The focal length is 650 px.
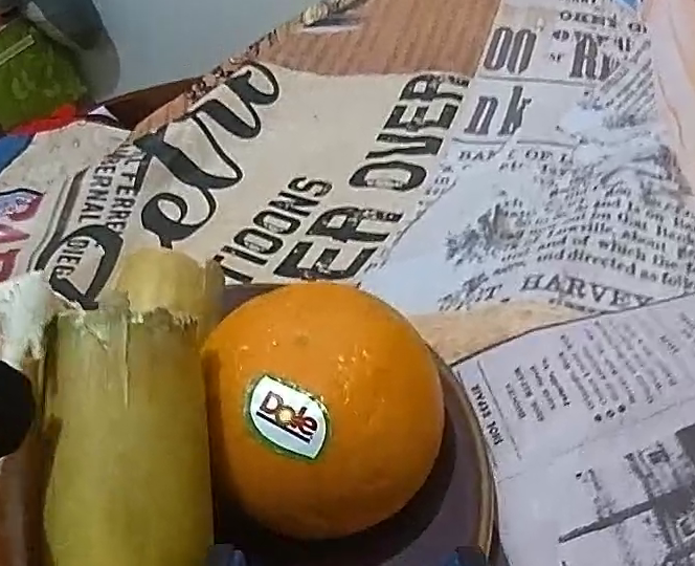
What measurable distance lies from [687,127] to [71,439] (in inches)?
13.14

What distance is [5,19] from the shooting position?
4.544ft

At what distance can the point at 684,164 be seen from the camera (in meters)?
0.286

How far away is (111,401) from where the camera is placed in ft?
0.392

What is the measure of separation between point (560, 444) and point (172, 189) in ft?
0.940

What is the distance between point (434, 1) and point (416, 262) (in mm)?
295

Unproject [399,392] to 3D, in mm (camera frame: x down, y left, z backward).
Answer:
(25, -12, -146)

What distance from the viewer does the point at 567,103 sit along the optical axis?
36.7 centimetres

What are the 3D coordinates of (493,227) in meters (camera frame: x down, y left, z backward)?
(-0.026, -0.065, -0.285)

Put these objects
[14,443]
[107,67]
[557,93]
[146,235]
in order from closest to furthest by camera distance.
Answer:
[14,443] < [146,235] < [557,93] < [107,67]

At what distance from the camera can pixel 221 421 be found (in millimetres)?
142

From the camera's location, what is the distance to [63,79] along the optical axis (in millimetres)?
1553

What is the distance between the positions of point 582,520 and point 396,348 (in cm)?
6.6

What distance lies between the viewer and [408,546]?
0.502 feet

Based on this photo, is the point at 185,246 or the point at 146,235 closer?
the point at 185,246

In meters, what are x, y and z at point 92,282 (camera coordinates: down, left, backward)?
(-0.004, 0.124, -0.300)

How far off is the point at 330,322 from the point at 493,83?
29.5 centimetres

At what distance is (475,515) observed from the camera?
5.84 inches

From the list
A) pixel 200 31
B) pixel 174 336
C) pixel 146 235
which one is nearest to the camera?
pixel 174 336

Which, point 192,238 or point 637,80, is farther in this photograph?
point 637,80

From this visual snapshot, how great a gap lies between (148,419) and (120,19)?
5.492 ft

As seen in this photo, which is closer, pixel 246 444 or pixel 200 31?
pixel 246 444

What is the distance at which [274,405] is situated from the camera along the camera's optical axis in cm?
13.8
